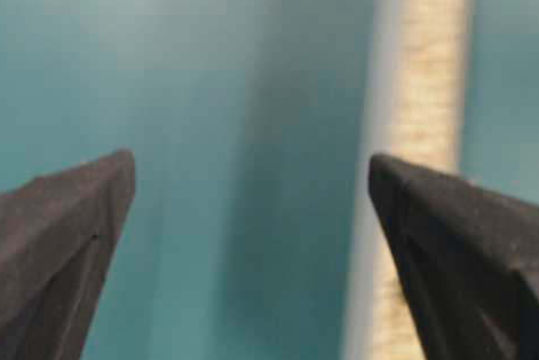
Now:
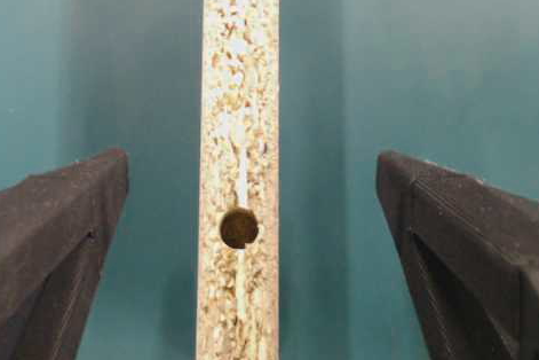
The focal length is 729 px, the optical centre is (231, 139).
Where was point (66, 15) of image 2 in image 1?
[249, 96]
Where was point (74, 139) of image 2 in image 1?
[247, 195]
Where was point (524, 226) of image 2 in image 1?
on the gripper
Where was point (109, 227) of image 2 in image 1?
on the gripper
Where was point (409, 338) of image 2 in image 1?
out of view
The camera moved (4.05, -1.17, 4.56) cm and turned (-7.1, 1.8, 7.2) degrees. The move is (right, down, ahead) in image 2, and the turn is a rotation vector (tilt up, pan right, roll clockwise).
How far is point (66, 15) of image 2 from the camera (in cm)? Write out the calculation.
In image 1: (249, 96)
Lens distortion: small
With the camera's turn undone = (249, 96) rotated by (7.1, -1.8, -7.2) degrees = (215, 4)
Parallax in x = 215 - 66 = 149 px
Pixels from centre = 215 - 231 = -16 px
Depth = (focal length × move right - pixels from centre × move ahead) / parallax = (729 × 4.05 - (-16) × 4.56) / 149 = (2952.45 - (-72.96)) / 149 = 3025.41 / 149 = 20.3 cm
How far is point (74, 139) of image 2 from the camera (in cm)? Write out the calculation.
In image 1: (247, 195)
Lens distortion: small
With the camera's turn undone = (247, 195) rotated by (7.1, -1.8, -7.2) degrees = (225, 104)
Parallax in x = 225 - 74 = 151 px
Pixels from centre = 225 - 231 = -6 px
Depth = (focal length × move right - pixels from centre × move ahead) / parallax = (729 × 4.05 - (-6) × 4.56) / 151 = (2952.45 - (-27.36)) / 151 = 2979.81 / 151 = 19.7 cm
